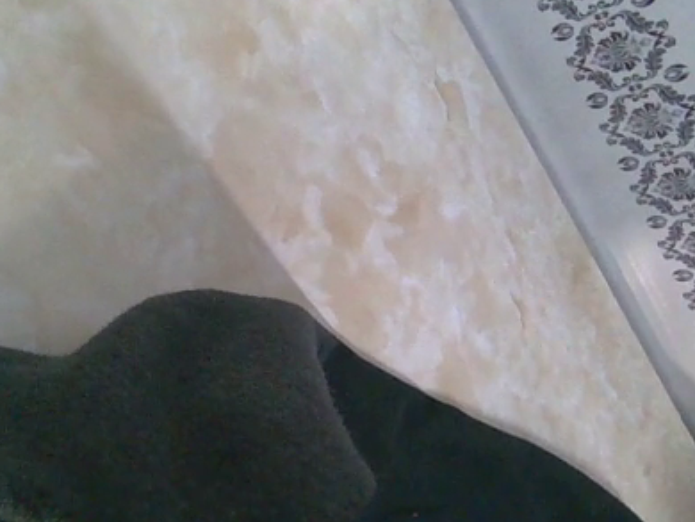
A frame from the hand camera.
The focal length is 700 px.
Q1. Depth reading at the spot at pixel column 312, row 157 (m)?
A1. 0.391

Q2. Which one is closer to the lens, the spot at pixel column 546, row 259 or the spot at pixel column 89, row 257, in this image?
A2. spot at pixel column 89, row 257

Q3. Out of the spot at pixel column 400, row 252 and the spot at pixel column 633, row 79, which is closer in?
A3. spot at pixel column 400, row 252

